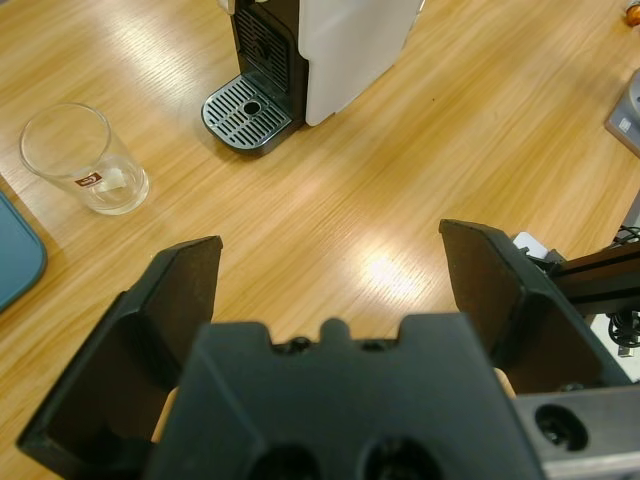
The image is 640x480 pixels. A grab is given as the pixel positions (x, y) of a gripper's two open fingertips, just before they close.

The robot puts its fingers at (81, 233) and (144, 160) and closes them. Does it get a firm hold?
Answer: No

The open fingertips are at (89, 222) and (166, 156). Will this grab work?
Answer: No

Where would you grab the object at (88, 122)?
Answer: [[39, 189], [122, 126]]

